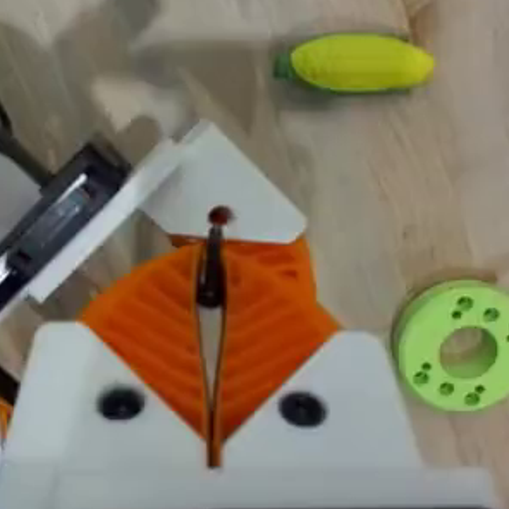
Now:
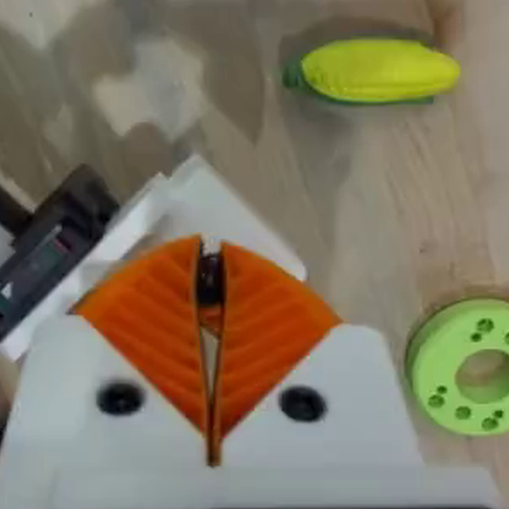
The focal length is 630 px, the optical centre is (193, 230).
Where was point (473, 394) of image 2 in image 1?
[455, 370]
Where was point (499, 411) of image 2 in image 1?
[480, 387]
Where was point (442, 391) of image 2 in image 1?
[427, 368]
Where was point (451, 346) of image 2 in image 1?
[434, 324]
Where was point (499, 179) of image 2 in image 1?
[473, 166]
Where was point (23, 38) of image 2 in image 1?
[28, 35]
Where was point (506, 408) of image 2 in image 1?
[486, 383]
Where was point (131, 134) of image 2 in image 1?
[131, 126]
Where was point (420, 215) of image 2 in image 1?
[401, 201]
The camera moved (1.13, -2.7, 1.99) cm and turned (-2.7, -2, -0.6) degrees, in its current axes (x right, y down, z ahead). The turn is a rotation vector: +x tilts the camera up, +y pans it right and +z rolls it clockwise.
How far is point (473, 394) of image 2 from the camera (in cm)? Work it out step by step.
Same point in image 1: (455, 370)
Lens distortion: small
Corrected for the turn = (455, 370) rotated by (2.7, 2, 0.6) degrees = (477, 344)
Disparity in y = 344 - 394 = -50 px
Pixels from centre = 344 - 230 = 114 px
Depth = (focal length * move down - pixels from centre * move ahead) / disparity = (630 * (-2.7) - 114 * 1.99) / (-50) = (-1701 - 226.86) / (-50) = -1927.86 / (-50) = 38.6 cm
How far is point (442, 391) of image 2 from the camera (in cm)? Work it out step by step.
Same point in image 1: (427, 368)
Lens distortion: small
Corrected for the turn = (427, 368) rotated by (2.7, 2, 0.6) degrees = (449, 341)
Disparity in y = 341 - 391 = -50 px
Pixels from centre = 341 - 230 = 111 px
Depth = (focal length * move down - pixels from centre * move ahead) / disparity = (630 * (-2.7) - 111 * 1.99) / (-50) = (-1701 - 220.89) / (-50) = -1921.89 / (-50) = 38.4 cm
